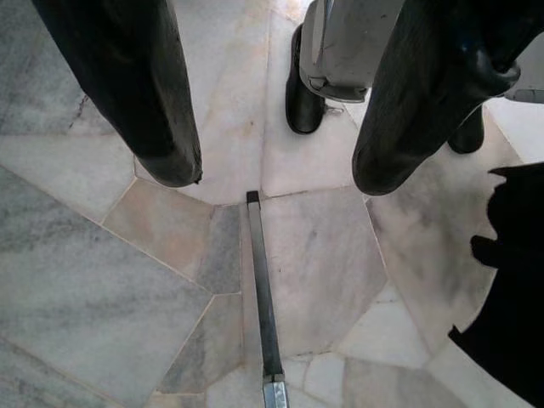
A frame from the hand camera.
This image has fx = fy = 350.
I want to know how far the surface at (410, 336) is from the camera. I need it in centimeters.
68.2 centimetres
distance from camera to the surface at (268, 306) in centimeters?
58.0 centimetres
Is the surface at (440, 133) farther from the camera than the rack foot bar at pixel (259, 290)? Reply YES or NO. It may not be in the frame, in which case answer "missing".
NO
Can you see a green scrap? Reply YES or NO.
NO
